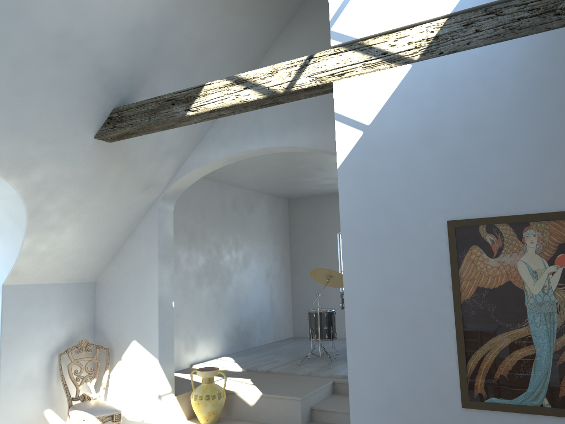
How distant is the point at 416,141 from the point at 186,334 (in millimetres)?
5462

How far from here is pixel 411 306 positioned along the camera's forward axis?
291cm

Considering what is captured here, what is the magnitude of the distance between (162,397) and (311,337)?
285cm

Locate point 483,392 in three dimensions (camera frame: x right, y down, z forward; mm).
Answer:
(1099, 987, 2682)

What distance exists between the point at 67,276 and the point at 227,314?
3.33 m

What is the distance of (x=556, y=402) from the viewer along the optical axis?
2.51 m

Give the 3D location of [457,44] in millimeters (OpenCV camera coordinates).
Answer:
(1055, -1009, 2947)

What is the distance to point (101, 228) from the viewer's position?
17.7 ft

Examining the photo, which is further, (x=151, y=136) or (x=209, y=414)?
(x=209, y=414)

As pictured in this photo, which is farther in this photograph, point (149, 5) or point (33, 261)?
point (33, 261)

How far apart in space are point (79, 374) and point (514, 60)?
527 centimetres

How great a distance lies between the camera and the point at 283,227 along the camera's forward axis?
10456 millimetres

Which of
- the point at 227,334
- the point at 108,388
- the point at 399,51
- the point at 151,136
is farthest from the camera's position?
the point at 227,334

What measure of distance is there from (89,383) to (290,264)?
5.60 metres

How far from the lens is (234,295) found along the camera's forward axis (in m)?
8.62

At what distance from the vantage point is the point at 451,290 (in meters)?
2.81

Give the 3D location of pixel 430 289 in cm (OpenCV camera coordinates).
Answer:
(87, 46, 287)

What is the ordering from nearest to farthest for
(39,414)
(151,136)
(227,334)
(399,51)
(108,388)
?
(399,51)
(151,136)
(39,414)
(108,388)
(227,334)

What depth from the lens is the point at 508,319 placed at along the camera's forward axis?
266 centimetres

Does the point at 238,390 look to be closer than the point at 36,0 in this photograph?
No

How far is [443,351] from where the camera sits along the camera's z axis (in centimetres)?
281

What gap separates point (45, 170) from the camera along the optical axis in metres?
4.34

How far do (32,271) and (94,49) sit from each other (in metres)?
2.60
